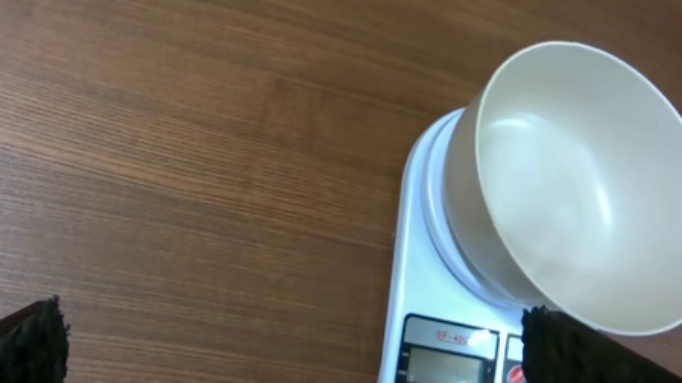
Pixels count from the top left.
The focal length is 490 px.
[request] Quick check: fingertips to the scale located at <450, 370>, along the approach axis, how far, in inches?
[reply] It's 5.5 in.
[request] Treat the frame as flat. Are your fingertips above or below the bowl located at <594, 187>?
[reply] In the frame, the fingertips are below the bowl located at <594, 187>.
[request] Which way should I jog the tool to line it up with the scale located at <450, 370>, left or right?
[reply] Going by the photo, right.
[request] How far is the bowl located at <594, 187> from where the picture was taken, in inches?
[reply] I'd estimate 13.4 in.
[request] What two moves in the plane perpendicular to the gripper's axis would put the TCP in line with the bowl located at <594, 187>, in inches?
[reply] It's 7.9 in to the right and 3.8 in down in the gripper's frame.
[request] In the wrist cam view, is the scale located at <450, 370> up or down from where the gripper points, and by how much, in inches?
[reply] 6.8 in down in the tool frame.
